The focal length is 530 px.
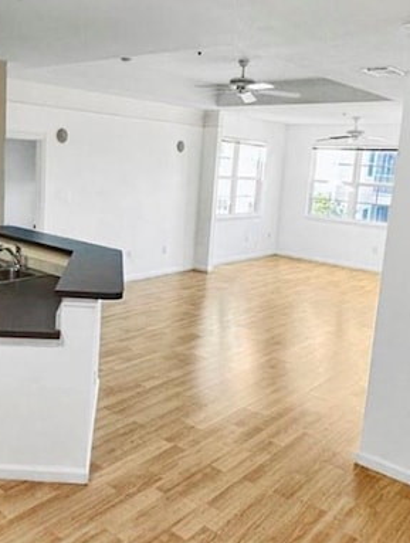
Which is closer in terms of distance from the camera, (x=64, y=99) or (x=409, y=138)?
(x=409, y=138)

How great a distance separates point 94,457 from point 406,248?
223cm

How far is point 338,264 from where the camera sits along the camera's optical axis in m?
10.5

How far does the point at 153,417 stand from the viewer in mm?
3823

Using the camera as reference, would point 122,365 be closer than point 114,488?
No

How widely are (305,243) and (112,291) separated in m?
8.52

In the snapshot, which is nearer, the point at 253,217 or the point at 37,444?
the point at 37,444

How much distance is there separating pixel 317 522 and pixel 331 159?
27.7ft

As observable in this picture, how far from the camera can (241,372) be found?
487 centimetres

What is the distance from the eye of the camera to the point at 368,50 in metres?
3.84

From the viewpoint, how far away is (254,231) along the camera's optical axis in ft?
34.3

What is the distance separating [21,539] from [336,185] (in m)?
9.11

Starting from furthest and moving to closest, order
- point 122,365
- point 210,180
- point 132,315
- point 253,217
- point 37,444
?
point 253,217, point 210,180, point 132,315, point 122,365, point 37,444

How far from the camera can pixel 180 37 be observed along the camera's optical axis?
3.58 meters

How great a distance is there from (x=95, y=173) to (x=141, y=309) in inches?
76.9

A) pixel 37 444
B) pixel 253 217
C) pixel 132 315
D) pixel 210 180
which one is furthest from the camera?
pixel 253 217

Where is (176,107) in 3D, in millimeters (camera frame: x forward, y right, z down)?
(7933, -456, -2528)

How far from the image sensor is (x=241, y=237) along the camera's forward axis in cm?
1014

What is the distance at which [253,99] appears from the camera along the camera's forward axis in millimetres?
5527

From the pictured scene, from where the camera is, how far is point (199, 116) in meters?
8.46

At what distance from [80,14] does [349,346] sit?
14.2 ft

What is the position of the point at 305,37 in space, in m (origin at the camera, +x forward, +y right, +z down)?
(3.55, 0.66, -1.57)

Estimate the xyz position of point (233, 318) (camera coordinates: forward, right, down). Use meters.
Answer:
(6.54, 0.31, 0.54)
